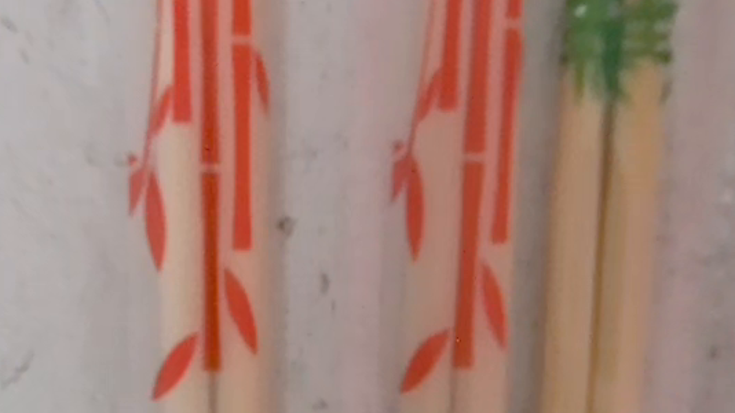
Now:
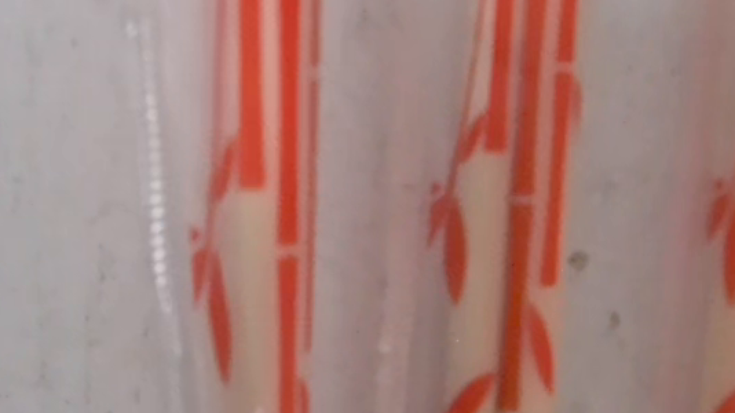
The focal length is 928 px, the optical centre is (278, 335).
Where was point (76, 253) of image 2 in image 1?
out of view
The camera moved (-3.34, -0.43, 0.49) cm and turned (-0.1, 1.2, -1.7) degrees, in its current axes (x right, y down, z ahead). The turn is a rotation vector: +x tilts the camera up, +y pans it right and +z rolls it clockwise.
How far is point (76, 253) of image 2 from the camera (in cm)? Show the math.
Match in image 1: out of view, so can't triangulate
Depth ≈ 10.0 cm
